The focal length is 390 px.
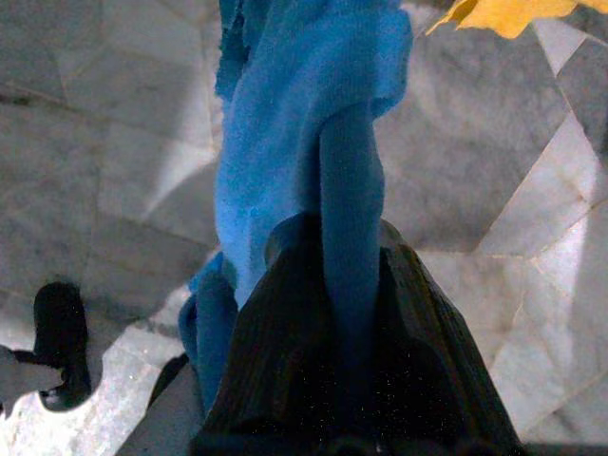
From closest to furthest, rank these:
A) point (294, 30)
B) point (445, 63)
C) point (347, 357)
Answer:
point (347, 357), point (294, 30), point (445, 63)

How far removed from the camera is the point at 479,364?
0.060 meters

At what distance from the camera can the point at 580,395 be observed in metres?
0.704

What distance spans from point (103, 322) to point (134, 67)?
16.68 inches

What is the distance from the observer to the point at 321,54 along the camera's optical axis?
77 millimetres

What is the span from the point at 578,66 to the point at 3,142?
102.7 cm

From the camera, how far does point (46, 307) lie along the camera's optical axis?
0.578 m

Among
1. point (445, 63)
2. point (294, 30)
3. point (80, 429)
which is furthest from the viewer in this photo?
point (445, 63)

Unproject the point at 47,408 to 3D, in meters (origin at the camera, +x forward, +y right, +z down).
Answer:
(0.580, -0.389, 0.278)

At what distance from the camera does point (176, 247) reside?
2.056ft

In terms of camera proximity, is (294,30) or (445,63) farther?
(445,63)

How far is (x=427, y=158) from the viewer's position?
2.236 ft

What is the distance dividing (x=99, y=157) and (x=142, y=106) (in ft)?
0.358

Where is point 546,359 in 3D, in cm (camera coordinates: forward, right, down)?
(70.1, 44.6, 24.7)

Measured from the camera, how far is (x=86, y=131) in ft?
2.066

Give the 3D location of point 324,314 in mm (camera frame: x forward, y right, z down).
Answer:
(60, 3, 14)

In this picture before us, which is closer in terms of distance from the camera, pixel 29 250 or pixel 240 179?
pixel 240 179

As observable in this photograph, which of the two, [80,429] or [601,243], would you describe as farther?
[601,243]

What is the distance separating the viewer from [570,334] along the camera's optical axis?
709 mm

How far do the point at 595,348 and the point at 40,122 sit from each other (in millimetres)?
1057

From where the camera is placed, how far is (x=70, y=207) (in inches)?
24.29

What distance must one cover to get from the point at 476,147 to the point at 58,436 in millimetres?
839

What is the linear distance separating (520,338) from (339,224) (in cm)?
77.1
